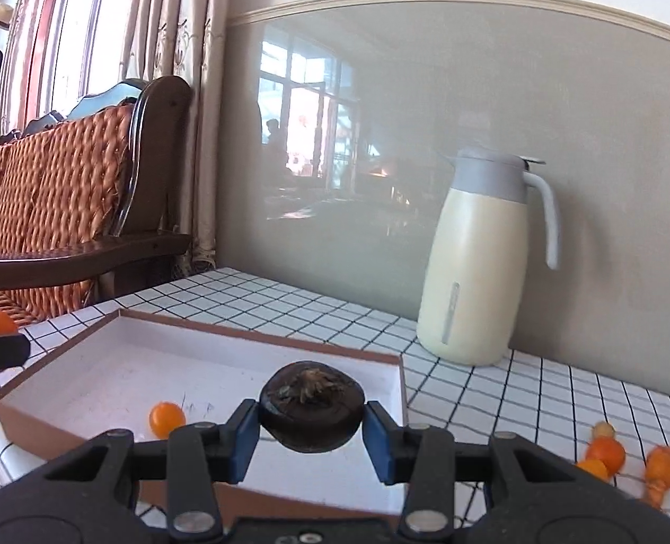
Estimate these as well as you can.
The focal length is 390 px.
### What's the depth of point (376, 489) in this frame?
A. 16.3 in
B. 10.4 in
B

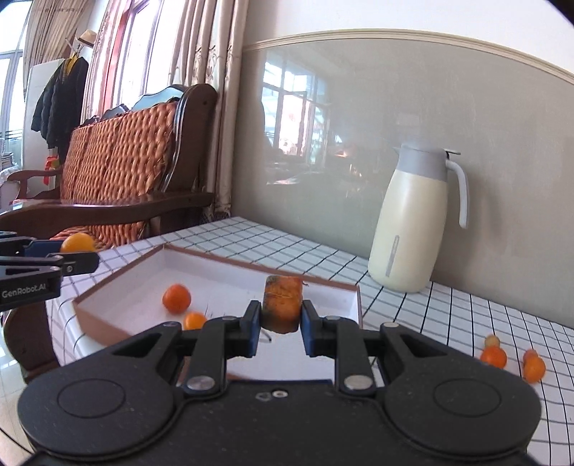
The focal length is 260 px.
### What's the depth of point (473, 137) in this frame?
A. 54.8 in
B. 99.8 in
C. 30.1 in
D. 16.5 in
D

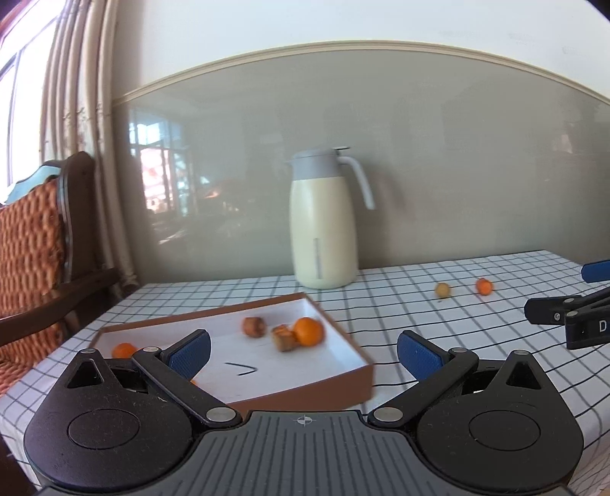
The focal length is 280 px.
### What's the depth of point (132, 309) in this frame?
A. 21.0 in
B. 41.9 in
A

